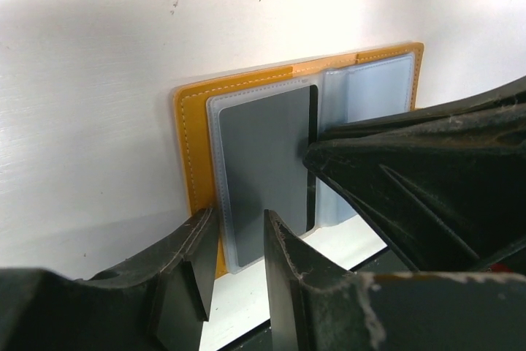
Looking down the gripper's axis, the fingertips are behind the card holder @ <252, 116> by 1.1 in.
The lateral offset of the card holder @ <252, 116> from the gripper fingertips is 0.2 in to the right.
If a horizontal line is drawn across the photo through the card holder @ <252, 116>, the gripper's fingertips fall below it.
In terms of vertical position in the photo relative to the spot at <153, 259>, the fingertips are further up.
